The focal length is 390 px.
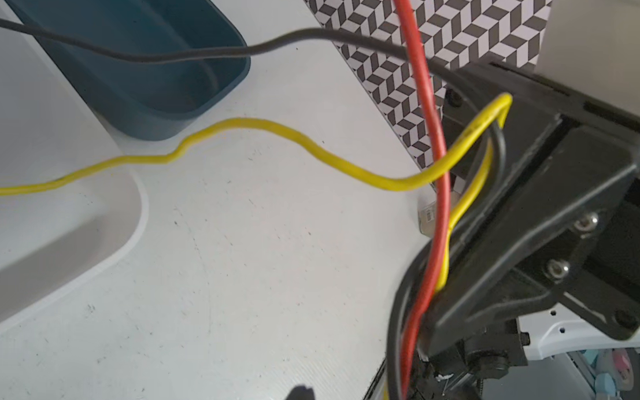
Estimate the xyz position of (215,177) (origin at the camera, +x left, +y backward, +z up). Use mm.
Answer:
(116, -472, 23)

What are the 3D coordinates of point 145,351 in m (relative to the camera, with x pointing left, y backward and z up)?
(0.145, -0.362, -0.121)

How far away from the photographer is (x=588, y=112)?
0.124 meters

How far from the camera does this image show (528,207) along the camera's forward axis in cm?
10.7

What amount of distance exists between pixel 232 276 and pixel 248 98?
243 mm

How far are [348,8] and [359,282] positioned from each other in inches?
18.46

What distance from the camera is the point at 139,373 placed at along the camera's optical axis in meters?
0.352

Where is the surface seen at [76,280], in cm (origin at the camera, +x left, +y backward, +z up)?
(17.3, -31.1, -5.4)

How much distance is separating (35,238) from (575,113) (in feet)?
1.292

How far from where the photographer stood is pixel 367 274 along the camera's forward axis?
0.544 meters

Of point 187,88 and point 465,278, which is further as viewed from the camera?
point 187,88

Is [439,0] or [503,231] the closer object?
[503,231]

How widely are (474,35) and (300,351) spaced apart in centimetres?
52.1

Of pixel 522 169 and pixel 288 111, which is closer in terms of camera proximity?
pixel 522 169

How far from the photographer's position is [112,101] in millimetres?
381

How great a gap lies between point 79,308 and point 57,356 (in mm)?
34

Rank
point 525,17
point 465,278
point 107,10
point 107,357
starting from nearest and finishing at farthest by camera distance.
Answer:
point 465,278 < point 107,357 < point 107,10 < point 525,17

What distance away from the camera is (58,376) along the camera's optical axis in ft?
1.066

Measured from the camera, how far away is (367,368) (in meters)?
0.476

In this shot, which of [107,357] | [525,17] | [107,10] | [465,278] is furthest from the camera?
[525,17]

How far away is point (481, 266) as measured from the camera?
0.342 feet

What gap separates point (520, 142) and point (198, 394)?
13.82 inches

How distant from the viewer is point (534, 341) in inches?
15.74
